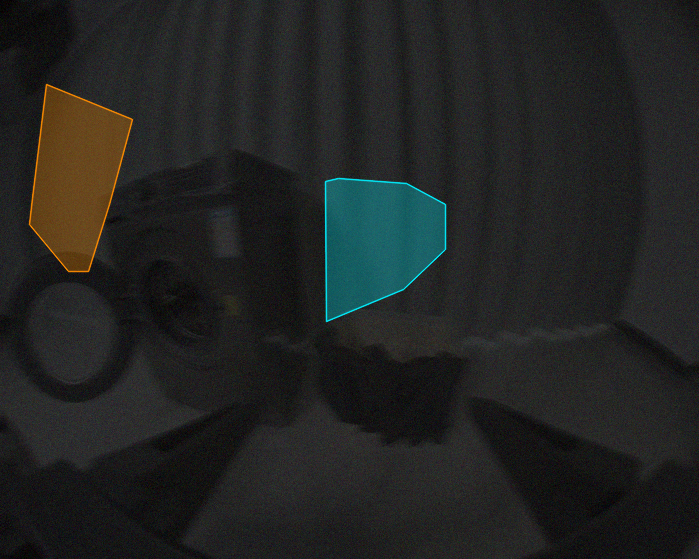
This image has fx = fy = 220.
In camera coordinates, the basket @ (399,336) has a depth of 75.7 cm.
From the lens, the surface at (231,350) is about 56.2 cm away.
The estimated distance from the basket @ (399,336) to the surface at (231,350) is 54.6 cm.
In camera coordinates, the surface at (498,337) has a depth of 107.5 cm.
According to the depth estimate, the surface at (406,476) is 48.6 cm from the camera.
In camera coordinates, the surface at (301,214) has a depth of 94.3 cm.
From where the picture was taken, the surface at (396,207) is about 90.8 cm away.
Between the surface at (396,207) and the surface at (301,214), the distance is 41.2 cm.
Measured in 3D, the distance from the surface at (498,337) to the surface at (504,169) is 89.6 cm.
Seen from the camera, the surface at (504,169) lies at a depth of 83.3 cm.
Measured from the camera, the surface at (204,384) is 62.9 cm away.
